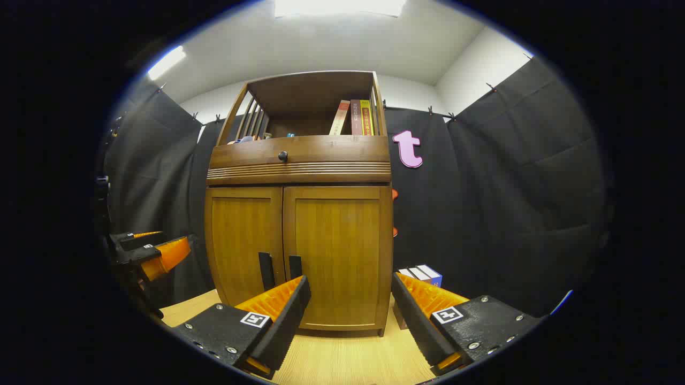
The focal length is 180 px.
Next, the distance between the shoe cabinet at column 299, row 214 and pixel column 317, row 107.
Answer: 72 centimetres
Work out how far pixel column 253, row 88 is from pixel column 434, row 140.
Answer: 114 centimetres
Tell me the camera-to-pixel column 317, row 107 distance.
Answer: 81 centimetres
